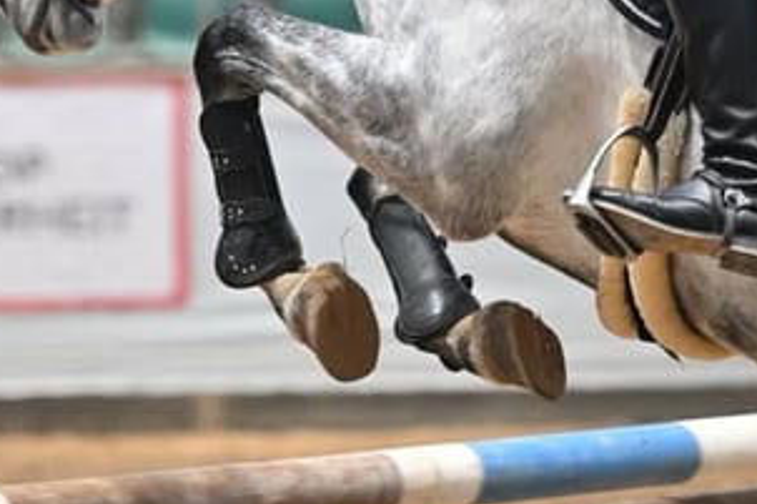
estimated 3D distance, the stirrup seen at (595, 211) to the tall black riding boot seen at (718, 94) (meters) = 0.2
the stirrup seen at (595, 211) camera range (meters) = 4.6
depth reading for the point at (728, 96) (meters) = 4.6
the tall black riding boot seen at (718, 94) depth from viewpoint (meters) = 4.6
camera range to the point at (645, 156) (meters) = 4.8
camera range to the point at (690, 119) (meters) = 4.8
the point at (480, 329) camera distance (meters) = 5.1
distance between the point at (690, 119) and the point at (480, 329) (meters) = 0.5
